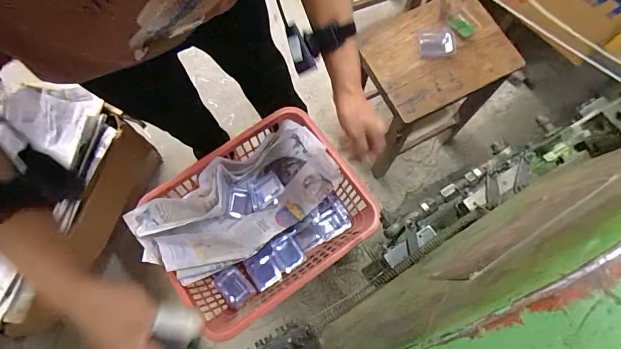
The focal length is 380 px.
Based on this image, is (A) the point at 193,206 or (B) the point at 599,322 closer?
(B) the point at 599,322

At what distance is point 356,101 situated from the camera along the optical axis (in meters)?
0.541

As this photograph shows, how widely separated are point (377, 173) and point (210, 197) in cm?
59.6

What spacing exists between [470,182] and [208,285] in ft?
2.106

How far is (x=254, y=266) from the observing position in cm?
95.5

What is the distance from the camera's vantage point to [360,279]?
1202 millimetres

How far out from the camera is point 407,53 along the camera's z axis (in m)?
0.924

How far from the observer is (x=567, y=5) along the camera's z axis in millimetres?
1037

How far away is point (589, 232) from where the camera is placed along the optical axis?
0.207 metres

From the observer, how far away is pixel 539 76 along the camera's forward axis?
4.619 ft

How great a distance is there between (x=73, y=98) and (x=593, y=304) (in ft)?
4.133

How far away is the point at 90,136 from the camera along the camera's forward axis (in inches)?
39.47

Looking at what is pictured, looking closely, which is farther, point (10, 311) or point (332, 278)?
point (332, 278)

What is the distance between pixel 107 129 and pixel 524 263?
1.042 meters

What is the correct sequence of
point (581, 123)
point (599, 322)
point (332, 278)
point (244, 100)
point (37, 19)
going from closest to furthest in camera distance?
point (599, 322) → point (37, 19) → point (581, 123) → point (332, 278) → point (244, 100)

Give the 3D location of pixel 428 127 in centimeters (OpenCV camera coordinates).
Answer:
(37.7, -14.9, 122.9)

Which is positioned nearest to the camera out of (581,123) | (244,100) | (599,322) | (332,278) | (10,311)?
(599,322)

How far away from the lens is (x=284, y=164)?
100.3 centimetres

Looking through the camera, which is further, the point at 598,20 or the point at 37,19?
the point at 598,20

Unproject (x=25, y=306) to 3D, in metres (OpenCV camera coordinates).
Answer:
(-0.682, 0.316, 0.881)

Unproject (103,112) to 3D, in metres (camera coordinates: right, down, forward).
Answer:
(-0.576, -0.173, 1.039)

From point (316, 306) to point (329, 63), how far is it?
846 mm

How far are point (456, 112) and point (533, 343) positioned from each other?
42.92 inches
